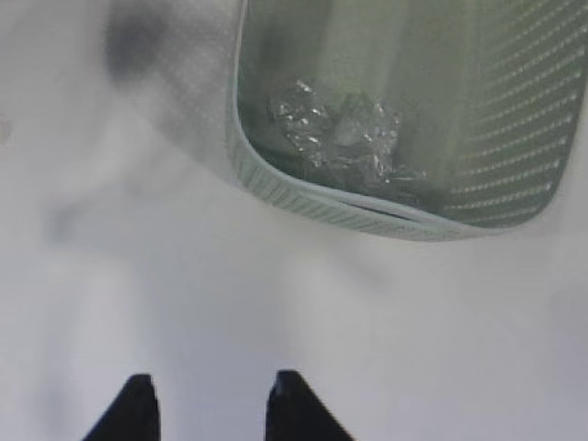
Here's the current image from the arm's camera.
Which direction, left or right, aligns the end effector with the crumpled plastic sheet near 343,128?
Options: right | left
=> right
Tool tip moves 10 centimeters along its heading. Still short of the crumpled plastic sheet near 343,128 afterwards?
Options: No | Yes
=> Yes
